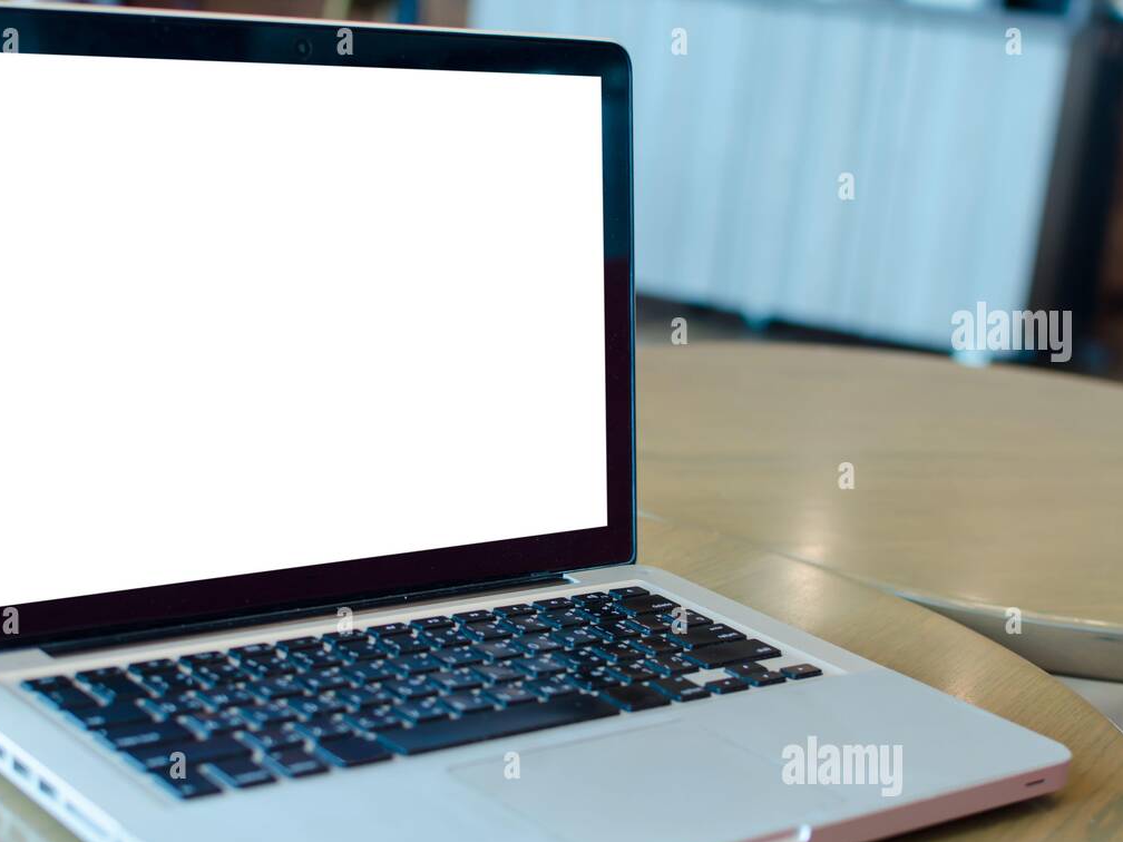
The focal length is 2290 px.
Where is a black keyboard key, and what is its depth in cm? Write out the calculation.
Pixel: (497, 724)
Endpoints: (381, 741), (613, 710)
Apparent span = √((613 - 381)² + (741 - 710)²) = 234 px
True span ≈ 7.4 cm
Depth = focal length · true span / apparent span = 2290 · 7.4 / 234 = 72.4 cm
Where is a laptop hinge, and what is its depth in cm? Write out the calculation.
Pixel: (290, 614)
Endpoints: (41, 648), (567, 579)
Apparent span = √((567 - 41)² + (648 - 579)²) = 531 px
True span ≈ 17.8 cm
Depth = focal length · true span / apparent span = 2290 · 17.8 / 531 = 76.8 cm
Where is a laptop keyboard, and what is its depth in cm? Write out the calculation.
Pixel: (403, 685)
Endpoints: (33, 696), (816, 667)
Apparent span = √((816 - 33)² + (696 - 667)²) = 784 px
True span ≈ 25.4 cm
Depth = focal length · true span / apparent span = 2290 · 25.4 / 784 = 74.2 cm
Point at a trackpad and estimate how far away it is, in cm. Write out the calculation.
Pixel: (647, 791)
Endpoints: (450, 770), (838, 799)
Apparent span = √((838 - 450)² + (799 - 770)²) = 389 px
True span ≈ 11.8 cm
Depth = focal length · true span / apparent span = 2290 · 11.8 / 389 = 69.5 cm
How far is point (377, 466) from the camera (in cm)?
84.7
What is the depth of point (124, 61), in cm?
78.2
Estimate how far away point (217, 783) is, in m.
0.667
